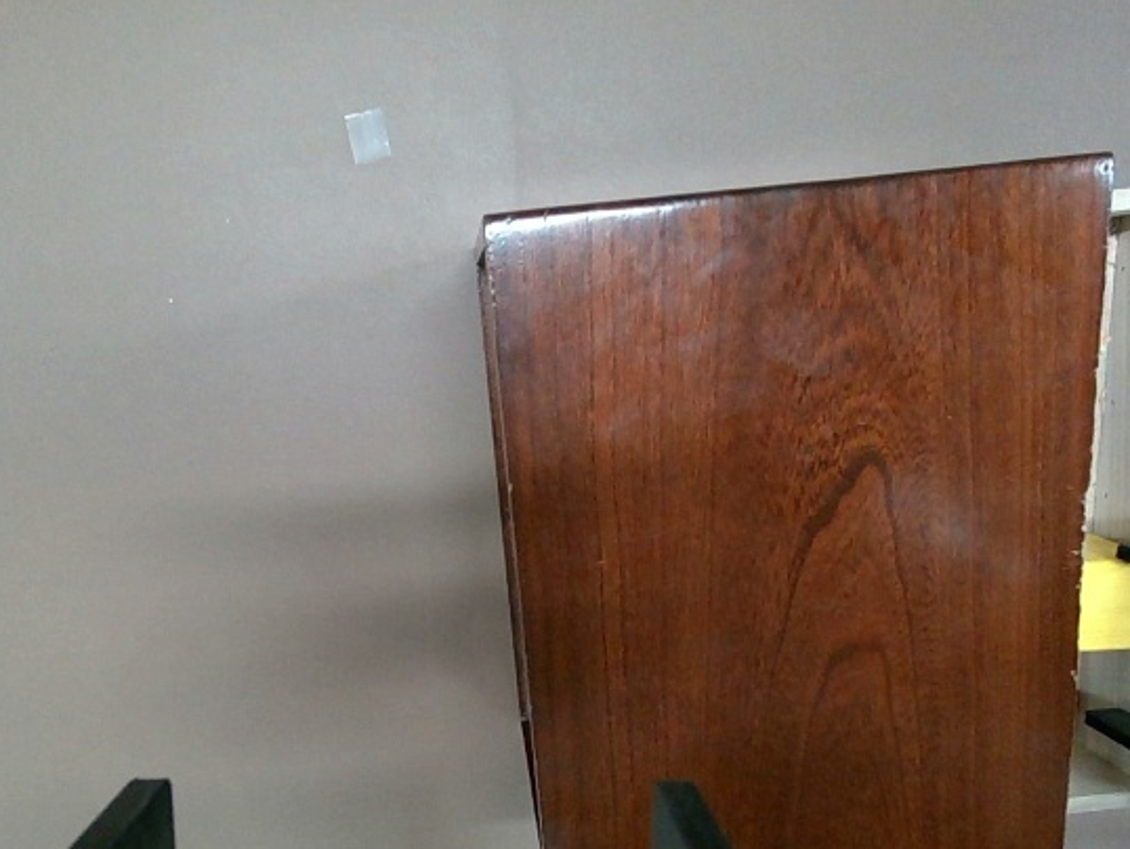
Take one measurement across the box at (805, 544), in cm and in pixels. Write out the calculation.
True span ≈ 25.6 cm
Endpoints: (508, 574), (1083, 518)
Span in the image = √((1083 - 508)² + (574 - 518)²) = 578 px
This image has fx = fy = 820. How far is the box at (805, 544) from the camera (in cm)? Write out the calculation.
Distance = focal length · true span / span in the image = 820 · 25.6 / 578 = 36.3 cm
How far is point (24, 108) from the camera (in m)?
0.503
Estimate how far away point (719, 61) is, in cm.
50.6
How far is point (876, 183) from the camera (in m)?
0.326
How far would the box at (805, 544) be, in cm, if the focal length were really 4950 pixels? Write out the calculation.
Distance = focal length · true span / span in the image = 4950 · 25.6 / 578 = 219.2 cm
